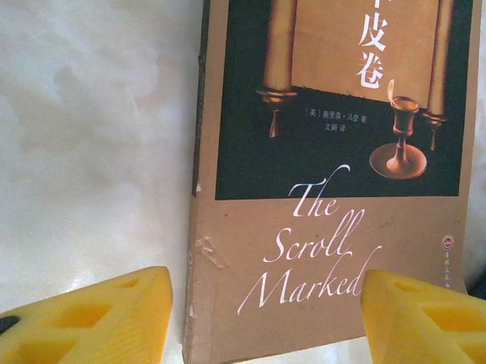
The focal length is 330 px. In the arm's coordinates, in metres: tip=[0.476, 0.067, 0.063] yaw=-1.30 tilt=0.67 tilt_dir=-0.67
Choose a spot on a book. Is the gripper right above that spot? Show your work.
Book: pixel (337, 128)
Going straight down, the gripper lands at: (220, 253)
Error right in the picture ≈ 0.050 m
Error up in the picture ≈ 0.046 m
Picture right, in the arm's axes = (cos(yaw), sin(yaw)) = (cos(-1.30), sin(-1.30)) = (0.267, -0.964)
Picture up, in the arm's axes = (-sin(yaw), cos(yaw)) = (0.964, 0.267)
Move = error right · picture right + error up · picture up = 0.050 · (0.267, -0.964) + 0.046 · (0.964, 0.267) = (0.058, -0.036) m
Target = tip + move = (0.476, 0.067) + (0.058, -0.036) = (0.534, 0.031) m
Distance to move = √(0.058² + (-0.036)²) = 0.068 m
Lined up (within 0.02 m)? 0.068 ≥ 0.02, so no
